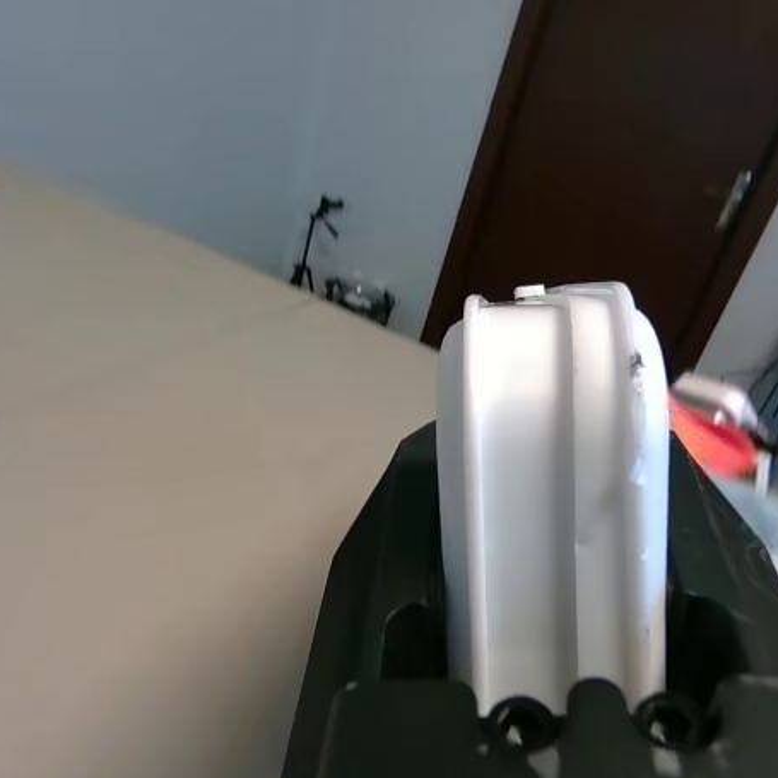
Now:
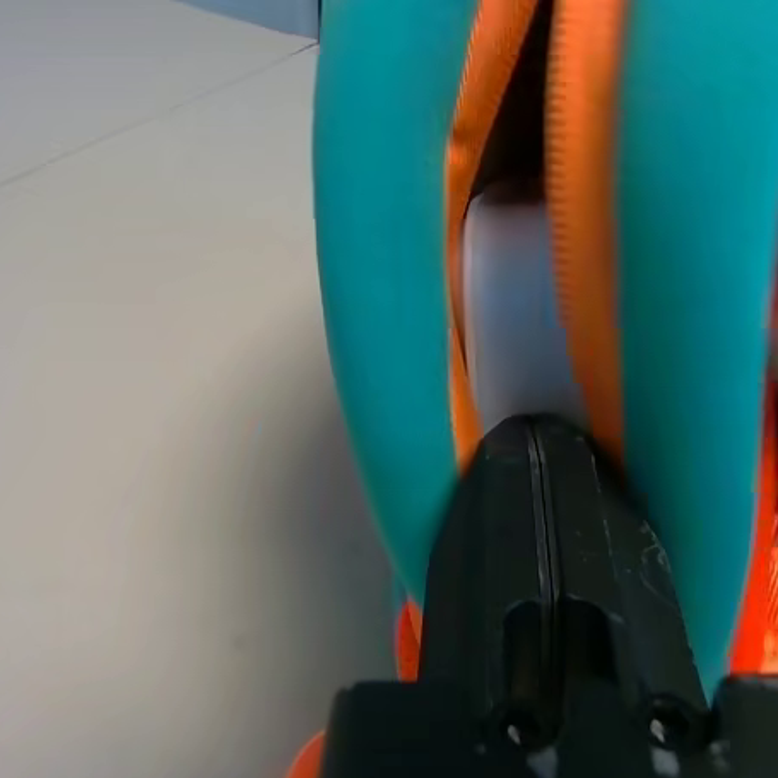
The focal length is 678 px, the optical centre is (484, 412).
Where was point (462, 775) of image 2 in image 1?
on the gripper
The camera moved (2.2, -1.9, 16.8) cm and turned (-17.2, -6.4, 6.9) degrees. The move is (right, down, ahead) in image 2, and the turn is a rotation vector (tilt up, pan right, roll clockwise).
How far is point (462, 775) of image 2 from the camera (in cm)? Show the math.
In image 1: it moves with the camera, so can't triangulate
Depth ≈ 5.6 cm
